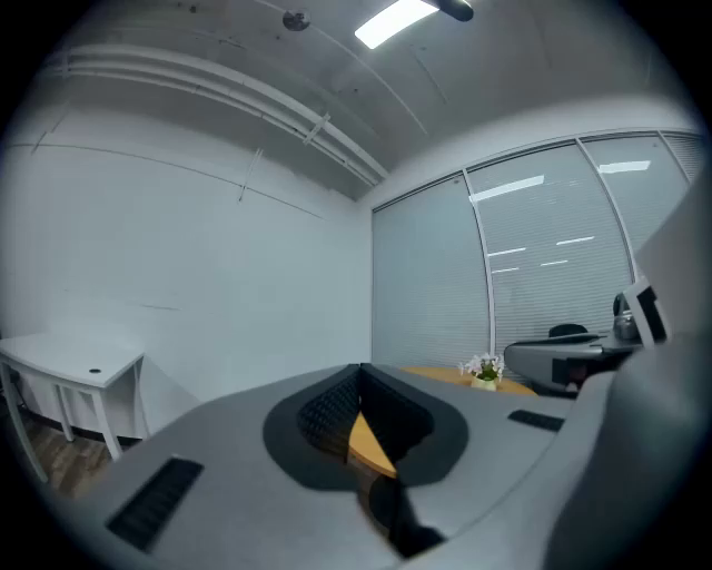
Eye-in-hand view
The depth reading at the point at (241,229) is 112 centimeters.
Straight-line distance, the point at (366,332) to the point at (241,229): 143 centimeters.
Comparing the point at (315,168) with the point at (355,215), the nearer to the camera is the point at (315,168).
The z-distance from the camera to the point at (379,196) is 182 centimeters.
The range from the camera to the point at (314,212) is 161 centimeters.
